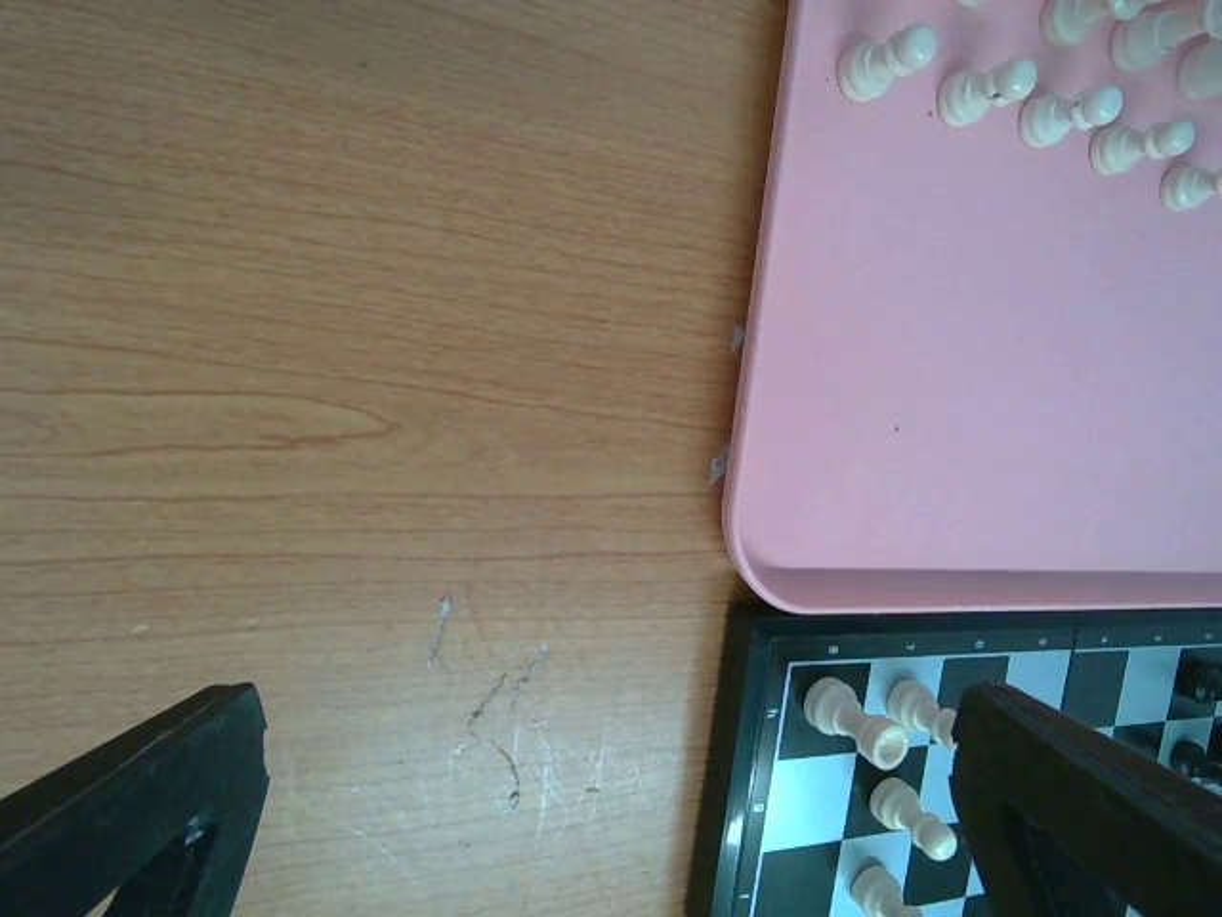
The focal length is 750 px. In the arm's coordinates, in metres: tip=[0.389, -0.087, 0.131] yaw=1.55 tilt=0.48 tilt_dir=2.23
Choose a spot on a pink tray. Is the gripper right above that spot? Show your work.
Pink tray: at (978, 425)
Spot straight below the gripper: (447, 532)
Gap right in the picture ~ 0.186 m
Gap up in the picture ~ 0.024 m
Picture right, in the arm's axes = (cos(yaw), sin(yaw)) = (cos(1.55), sin(1.55)) = (0.021, 1.000)
Picture up, in the arm's axes = (-sin(yaw), cos(yaw)) = (-1.000, 0.021)
Move = gap right * picture right + gap up * picture up = 0.186 * (0.021, 1.000) + 0.024 * (-1.000, 0.021) = (-0.020, 0.187) m
New position = tip + move = (0.389, -0.087) + (-0.020, 0.187) = (0.369, 0.100) m
Length of the move = sqrt((-0.020)**2 + 0.187**2) = 0.188 m
Lined up (within 0.02 m)? 0.188 >= 0.02, so no
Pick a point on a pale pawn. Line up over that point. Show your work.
Pale pawn: at (867, 67)
Spot straight below the gripper: (447, 532)
Gap right in the picture ~ 0.122 m
Gap up in the picture ~ 0.131 m
Picture right, in the arm's axes = (cos(yaw), sin(yaw)) = (cos(1.55), sin(1.55)) = (0.021, 1.000)
Picture up, in the arm's axes = (-sin(yaw), cos(yaw)) = (-1.000, 0.021)
Move = gap right * picture right + gap up * picture up = 0.122 * (0.021, 1.000) + 0.131 * (-1.000, 0.021) = (-0.128, 0.125) m
New position = tip + move = (0.389, -0.087) + (-0.128, 0.125) = (0.261, 0.038) m
Length of the move = sqrt((-0.128)**2 + 0.125**2) = 0.179 m
Lined up already (within 0.02 m)? 0.179 >= 0.02, so no
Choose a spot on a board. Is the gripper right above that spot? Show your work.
Board: at (791, 830)
Spot straight below the gripper: (447, 532)
Gap right in the picture ~ 0.105 m
Gap up in the picture ~ -0.105 m
Picture right, in the arm's axes = (cos(yaw), sin(yaw)) = (cos(1.55), sin(1.55)) = (0.021, 1.000)
Picture up, in the arm's axes = (-sin(yaw), cos(yaw)) = (-1.000, 0.021)
Move = gap right * picture right + gap up * picture up = 0.105 * (0.021, 1.000) + (-0.105) * (-1.000, 0.021) = (0.107, 0.103) m
New position = tip + move = (0.389, -0.087) + (0.107, 0.103) = (0.496, 0.016) m
Length of the move = sqrt(0.107**2 + 0.103**2) = 0.149 m
Lined up (within 0.02 m)? 0.149 >= 0.02, so no
